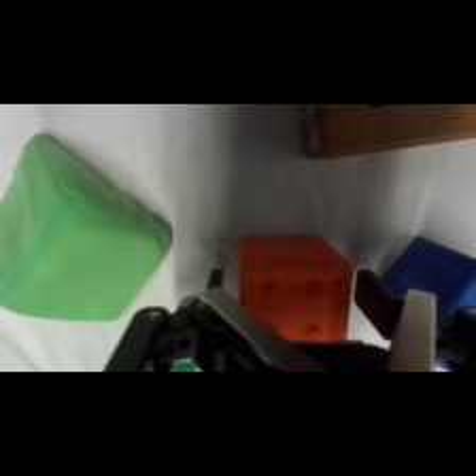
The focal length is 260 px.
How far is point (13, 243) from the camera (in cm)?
13.3
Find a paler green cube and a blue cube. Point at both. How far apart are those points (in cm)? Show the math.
Paler green cube: at (73, 247), depth ~ 12.6 cm
Blue cube: at (428, 266), depth ~ 15.3 cm
Gap in the image plane ~ 19.4 cm
Depth gap = 15.3 - 12.6 = 2.7 cm
Total distance = sqrt(gap in the image plane**2 + depth gap**2) = sqrt(19.4**2 + 2.7**2) = 19.6 cm
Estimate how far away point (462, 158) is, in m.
0.16
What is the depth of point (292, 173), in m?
0.16
